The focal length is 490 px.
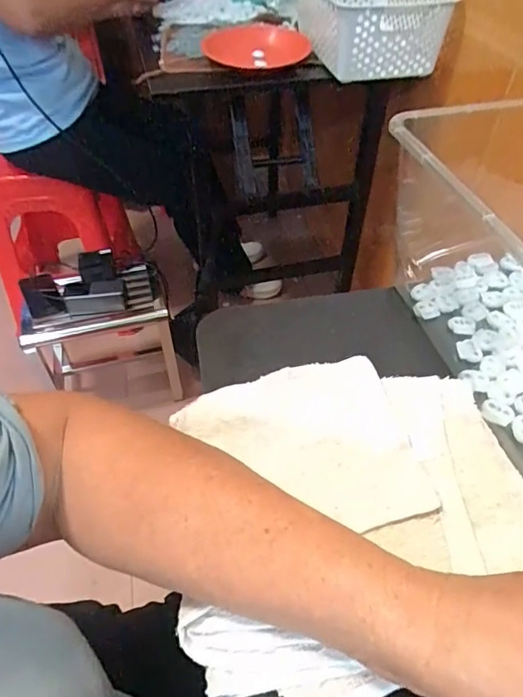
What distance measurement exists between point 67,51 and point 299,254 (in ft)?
2.464

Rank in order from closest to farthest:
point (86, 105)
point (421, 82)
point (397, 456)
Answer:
point (397, 456), point (421, 82), point (86, 105)

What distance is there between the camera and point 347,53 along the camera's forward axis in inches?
32.39

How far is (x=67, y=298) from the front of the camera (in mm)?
1052

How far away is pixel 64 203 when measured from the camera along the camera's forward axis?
4.029 feet

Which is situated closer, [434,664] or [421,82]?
[434,664]

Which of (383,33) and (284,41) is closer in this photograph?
(383,33)

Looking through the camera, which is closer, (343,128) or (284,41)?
(284,41)

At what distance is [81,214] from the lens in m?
1.288

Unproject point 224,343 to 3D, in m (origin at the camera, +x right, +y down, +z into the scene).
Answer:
(-0.049, -0.007, 0.636)

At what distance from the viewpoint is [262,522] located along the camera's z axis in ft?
0.753

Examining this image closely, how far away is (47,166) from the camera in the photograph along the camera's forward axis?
3.636ft

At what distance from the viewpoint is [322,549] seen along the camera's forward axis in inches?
8.35

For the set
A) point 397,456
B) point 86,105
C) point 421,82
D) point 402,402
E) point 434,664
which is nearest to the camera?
point 434,664

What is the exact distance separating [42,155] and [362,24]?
0.714 metres

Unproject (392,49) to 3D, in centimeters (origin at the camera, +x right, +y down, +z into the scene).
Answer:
(21.8, -50.0, 81.7)

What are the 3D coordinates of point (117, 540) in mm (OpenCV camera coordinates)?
(-74, 99, 252)

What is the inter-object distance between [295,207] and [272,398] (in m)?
1.020

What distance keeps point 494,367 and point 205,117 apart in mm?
850

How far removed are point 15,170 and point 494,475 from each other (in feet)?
3.881

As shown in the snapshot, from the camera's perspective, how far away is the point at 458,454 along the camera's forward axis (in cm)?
31.3

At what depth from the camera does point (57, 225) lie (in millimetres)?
1322

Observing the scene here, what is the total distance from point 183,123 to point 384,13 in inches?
17.90
